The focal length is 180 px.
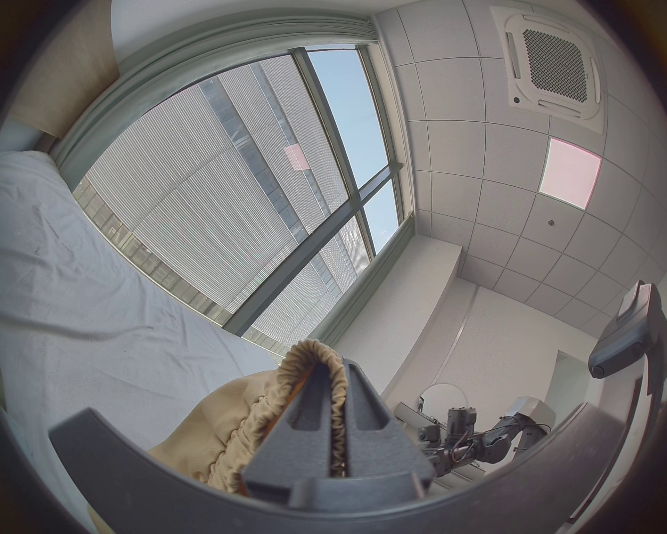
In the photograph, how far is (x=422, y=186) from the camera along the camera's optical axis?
2.05 meters

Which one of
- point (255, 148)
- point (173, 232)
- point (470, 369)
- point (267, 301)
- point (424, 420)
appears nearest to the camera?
point (173, 232)

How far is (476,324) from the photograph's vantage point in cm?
223.6

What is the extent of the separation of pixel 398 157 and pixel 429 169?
1.419 feet

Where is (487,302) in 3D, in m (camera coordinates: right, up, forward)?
(2.503, -0.563, 2.341)

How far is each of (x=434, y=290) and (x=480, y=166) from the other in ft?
5.00

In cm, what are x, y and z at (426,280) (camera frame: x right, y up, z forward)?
(123.2, -16.8, 220.6)

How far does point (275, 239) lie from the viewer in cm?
136.0

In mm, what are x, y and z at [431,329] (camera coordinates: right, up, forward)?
(1492, -939, 2451)

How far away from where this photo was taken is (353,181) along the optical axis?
1.67 metres

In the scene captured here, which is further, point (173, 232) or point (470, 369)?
point (470, 369)

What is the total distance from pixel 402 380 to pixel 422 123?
3146 mm

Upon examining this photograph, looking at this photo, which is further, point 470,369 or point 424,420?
point 470,369

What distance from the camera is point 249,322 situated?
4.120 feet

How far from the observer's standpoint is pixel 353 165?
1.68 meters

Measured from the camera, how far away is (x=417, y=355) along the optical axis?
2.29m

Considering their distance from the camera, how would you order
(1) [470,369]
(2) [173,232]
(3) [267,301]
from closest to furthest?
(2) [173,232], (3) [267,301], (1) [470,369]

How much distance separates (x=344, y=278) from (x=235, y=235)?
1308 mm

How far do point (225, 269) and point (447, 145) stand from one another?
7.691 feet

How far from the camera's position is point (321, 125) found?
126.1cm

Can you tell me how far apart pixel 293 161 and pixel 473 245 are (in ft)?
8.16

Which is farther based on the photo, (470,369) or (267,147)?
(470,369)

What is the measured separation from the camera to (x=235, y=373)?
71.3cm
